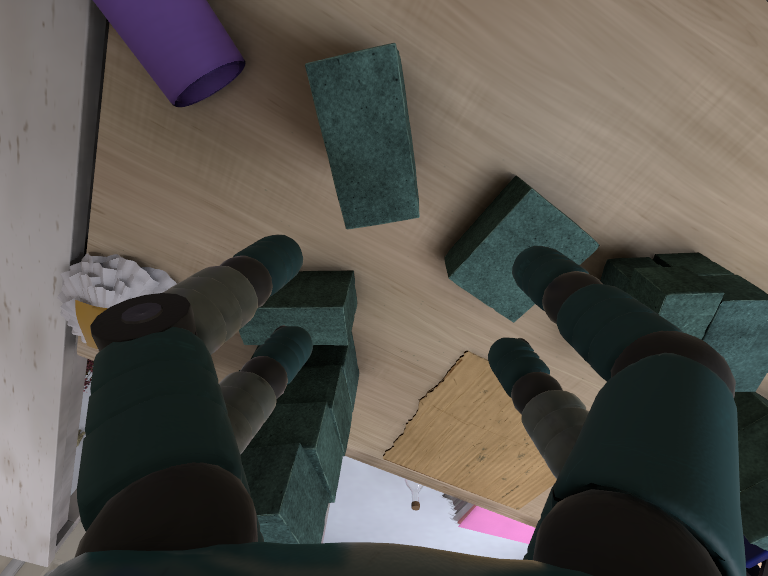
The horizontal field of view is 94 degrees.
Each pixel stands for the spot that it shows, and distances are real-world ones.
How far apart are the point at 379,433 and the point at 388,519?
6.195 feet

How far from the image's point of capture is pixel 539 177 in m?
0.31

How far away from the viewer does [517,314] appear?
12.85 inches

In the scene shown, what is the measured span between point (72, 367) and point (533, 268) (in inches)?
24.23

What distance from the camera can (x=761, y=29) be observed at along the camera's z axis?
249mm

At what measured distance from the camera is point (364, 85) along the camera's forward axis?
0.17m

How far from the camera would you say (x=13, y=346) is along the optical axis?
0.45 meters

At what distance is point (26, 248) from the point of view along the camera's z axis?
0.37 meters

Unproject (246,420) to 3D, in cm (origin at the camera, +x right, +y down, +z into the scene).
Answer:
(-3.9, 3.8, 10.1)

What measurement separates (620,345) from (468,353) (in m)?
0.34

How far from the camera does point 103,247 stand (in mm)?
368

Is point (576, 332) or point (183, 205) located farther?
point (183, 205)

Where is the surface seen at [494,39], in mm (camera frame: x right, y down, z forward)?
(81, -182, 261)

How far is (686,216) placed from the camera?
0.32 metres

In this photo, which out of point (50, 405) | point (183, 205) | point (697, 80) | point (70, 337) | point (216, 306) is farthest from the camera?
point (50, 405)

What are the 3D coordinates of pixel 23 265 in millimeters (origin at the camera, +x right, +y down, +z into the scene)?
(-390, -24, 385)

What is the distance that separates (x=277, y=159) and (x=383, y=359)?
0.24 metres

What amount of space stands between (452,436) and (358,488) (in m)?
1.65

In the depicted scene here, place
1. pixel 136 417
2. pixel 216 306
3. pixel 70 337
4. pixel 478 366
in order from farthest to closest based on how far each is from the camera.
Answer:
pixel 70 337
pixel 478 366
pixel 216 306
pixel 136 417

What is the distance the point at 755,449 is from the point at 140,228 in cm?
67.4

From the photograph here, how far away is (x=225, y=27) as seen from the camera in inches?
10.48

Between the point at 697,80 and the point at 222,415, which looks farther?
the point at 697,80
